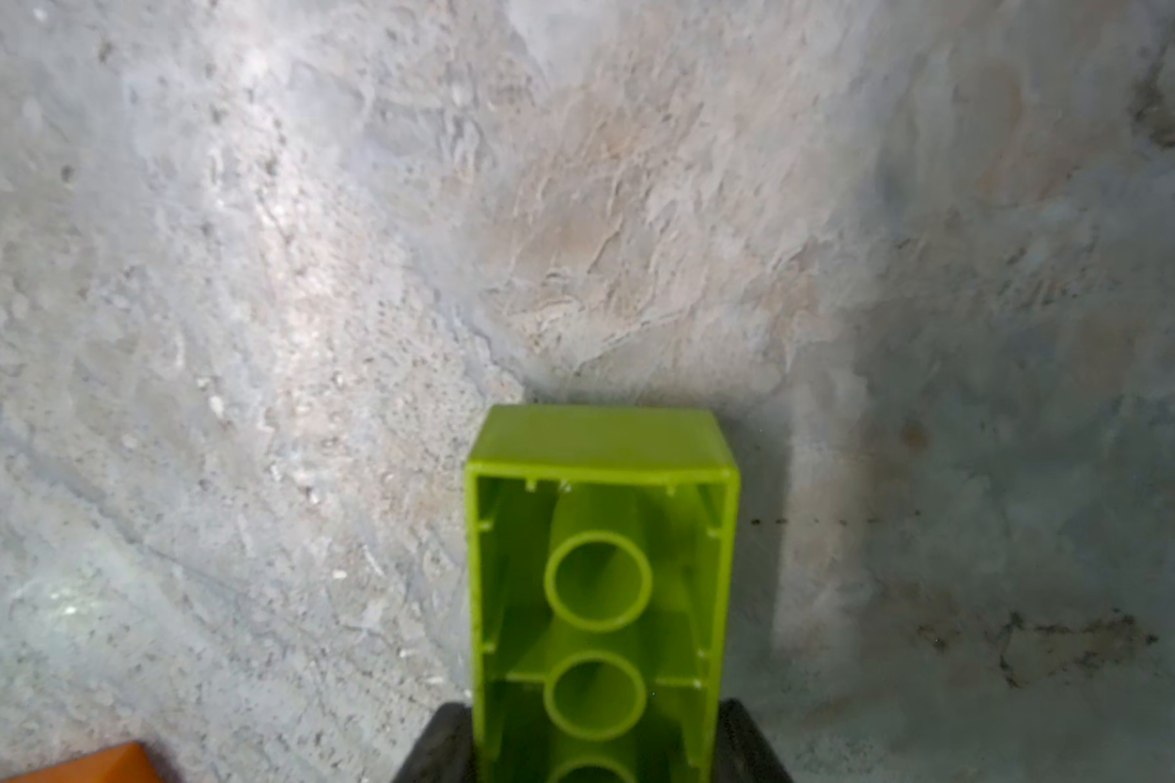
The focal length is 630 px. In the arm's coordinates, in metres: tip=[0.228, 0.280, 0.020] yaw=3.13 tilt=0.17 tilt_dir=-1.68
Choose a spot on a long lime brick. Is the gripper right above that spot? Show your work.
Long lime brick: at (599, 597)
Spot straight below the gripper: (580, 735)
Error right in the picture ~ 0.002 m
Error up in the picture ~ 0.024 m
Picture right, in the arm's axes = (cos(yaw), sin(yaw)) = (cos(3.13), sin(3.13)) = (-1.000, 0.012)
Picture up, in the arm's axes = (-sin(yaw), cos(yaw)) = (-0.012, -1.000)
Move = error right * picture right + error up * picture up = 0.002 * (-1.000, 0.012) + 0.024 * (-0.012, -1.000) = (-0.002, -0.024) m
New position = tip + move = (0.228, 0.280) + (-0.002, -0.024) = (0.226, 0.256) m
Distance to move = sqrt((-0.002)**2 + (-0.024)**2) = 0.024 m
Lined up (within 0.02 m)? 0.024 >= 0.02, so no
